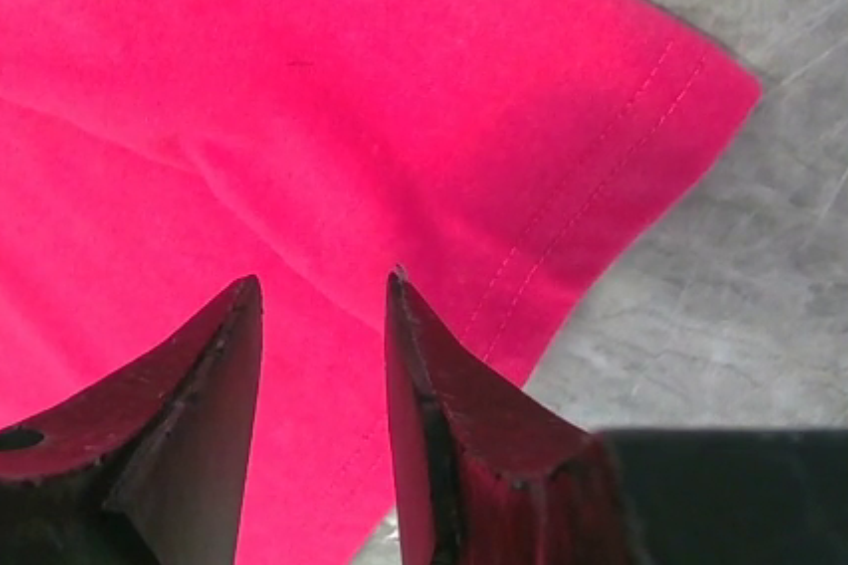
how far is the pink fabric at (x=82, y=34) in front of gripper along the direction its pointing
~6.9 cm

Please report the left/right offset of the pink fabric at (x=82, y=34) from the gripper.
Left 5.9 cm

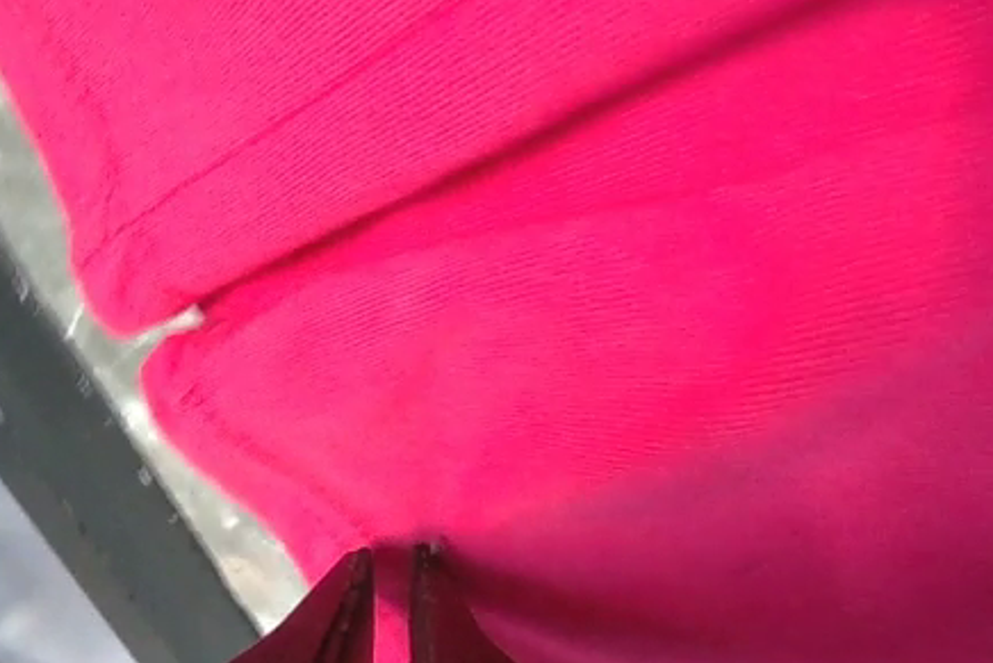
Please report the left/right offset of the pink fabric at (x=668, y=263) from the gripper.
Right 2.9 cm

